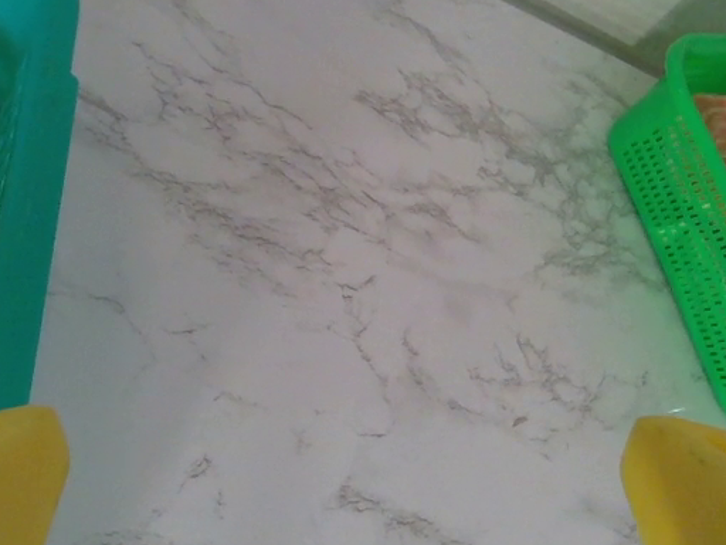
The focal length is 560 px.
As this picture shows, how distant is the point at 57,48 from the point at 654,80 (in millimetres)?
635

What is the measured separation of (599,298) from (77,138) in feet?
1.35

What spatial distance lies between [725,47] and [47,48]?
0.56 meters

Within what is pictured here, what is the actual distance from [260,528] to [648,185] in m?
0.44

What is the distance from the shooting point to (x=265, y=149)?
1.170 ft

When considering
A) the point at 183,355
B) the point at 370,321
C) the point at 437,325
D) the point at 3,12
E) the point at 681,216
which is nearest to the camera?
the point at 3,12

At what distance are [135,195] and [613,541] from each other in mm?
405

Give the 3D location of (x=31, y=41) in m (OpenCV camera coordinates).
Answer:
(-0.129, -0.090, 0.208)

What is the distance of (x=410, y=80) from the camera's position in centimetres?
44.1

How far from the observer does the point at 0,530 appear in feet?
0.26

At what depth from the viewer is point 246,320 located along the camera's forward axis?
1.043 feet

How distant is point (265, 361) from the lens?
317 millimetres

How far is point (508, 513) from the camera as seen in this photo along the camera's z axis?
37.0 cm

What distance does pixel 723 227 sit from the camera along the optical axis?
0.45 m

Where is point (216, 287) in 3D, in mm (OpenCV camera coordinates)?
(-84, 8, 314)

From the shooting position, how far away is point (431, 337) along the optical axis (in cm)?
38.0

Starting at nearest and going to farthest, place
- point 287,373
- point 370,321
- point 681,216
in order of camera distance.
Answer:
point 287,373
point 370,321
point 681,216

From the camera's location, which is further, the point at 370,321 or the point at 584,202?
the point at 584,202

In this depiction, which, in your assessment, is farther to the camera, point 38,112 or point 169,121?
point 169,121

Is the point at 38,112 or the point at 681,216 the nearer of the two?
the point at 38,112

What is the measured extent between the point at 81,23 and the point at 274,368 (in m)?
0.23

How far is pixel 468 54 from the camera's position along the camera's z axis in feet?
1.59

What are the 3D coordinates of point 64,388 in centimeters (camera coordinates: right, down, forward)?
(-14.5, 5.6, 26.2)
